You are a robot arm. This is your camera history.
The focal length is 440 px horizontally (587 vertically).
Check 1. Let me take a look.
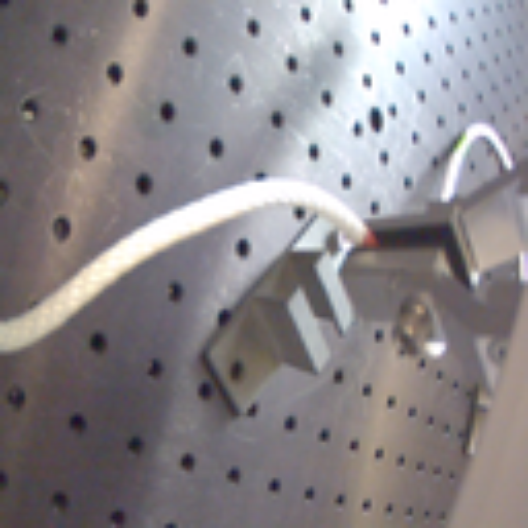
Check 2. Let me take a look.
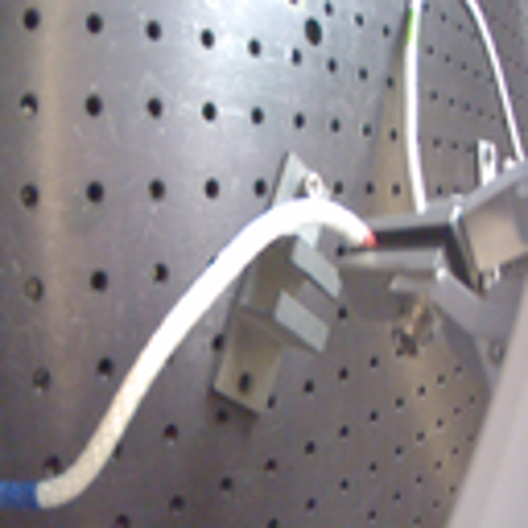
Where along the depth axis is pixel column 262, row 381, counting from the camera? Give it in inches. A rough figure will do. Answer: 7 inches
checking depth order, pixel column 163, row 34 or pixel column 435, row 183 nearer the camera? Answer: Pixel column 163, row 34
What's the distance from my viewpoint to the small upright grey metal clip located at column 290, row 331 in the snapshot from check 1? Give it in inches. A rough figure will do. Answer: 7 inches
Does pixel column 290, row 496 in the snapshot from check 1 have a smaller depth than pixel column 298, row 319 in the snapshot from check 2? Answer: No
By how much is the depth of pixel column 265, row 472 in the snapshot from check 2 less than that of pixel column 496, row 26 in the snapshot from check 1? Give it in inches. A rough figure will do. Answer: 6 inches
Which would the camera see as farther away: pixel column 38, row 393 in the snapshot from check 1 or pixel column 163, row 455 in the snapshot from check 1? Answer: Pixel column 163, row 455 in the snapshot from check 1
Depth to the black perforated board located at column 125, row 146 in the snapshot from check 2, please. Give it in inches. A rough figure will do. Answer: 6 inches
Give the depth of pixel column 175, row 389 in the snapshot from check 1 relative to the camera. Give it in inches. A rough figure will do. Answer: 7 inches
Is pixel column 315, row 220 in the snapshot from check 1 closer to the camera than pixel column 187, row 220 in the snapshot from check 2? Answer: No
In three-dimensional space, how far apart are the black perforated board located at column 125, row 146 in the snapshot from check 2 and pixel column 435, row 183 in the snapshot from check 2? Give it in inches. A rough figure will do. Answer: 8 inches
